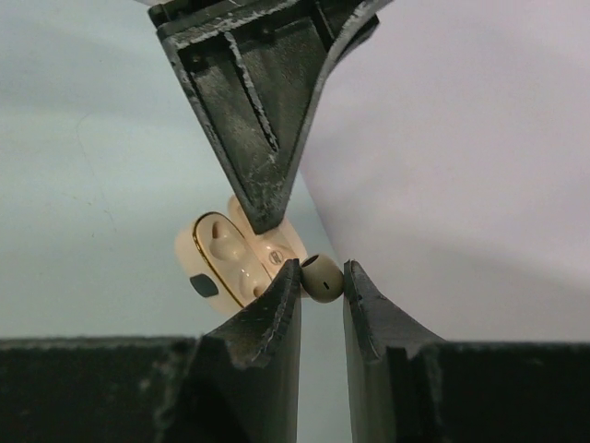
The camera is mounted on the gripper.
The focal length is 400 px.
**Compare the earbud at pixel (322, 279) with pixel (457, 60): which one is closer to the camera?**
The earbud at pixel (322, 279).

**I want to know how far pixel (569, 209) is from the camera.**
522 millimetres.

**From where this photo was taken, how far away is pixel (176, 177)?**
570 millimetres.

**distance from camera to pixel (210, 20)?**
146 millimetres.

